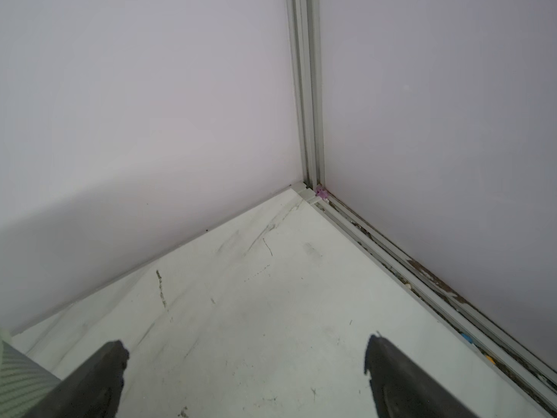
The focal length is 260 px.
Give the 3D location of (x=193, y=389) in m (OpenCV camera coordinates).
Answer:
(-0.096, 0.187, 0.276)

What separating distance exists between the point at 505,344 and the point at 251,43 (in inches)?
18.32

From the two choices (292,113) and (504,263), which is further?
(292,113)

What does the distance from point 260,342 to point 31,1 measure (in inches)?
16.12

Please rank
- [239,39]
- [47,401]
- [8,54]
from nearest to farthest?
[47,401], [8,54], [239,39]

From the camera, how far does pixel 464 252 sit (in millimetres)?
341

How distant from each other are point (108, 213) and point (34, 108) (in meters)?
0.156

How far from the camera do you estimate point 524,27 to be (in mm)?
212

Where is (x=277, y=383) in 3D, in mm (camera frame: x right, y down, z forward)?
(-2, 172, 275)

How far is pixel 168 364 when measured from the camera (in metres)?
0.295

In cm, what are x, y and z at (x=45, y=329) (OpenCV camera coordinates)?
(-35.1, 17.0, 34.1)

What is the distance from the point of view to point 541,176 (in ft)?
0.810

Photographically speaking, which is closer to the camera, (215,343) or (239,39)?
(215,343)

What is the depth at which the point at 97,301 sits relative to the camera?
14.42 inches

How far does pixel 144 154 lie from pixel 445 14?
362 millimetres

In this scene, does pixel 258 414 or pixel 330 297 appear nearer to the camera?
pixel 258 414

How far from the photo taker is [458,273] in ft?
1.189

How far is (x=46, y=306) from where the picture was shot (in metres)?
0.373

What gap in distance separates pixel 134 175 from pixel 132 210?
0.057 m

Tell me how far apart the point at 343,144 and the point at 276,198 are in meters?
0.144

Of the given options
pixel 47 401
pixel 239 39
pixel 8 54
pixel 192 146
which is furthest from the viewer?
pixel 192 146

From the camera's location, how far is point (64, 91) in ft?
0.856

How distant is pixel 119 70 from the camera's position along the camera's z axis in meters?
0.282
